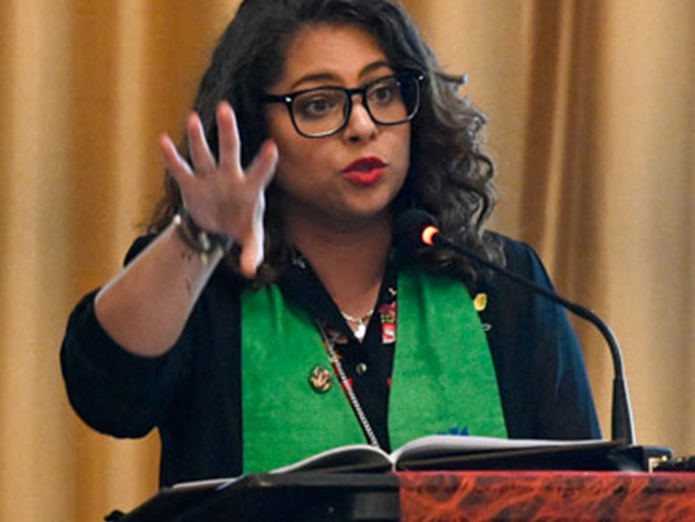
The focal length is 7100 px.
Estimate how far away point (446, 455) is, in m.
5.591
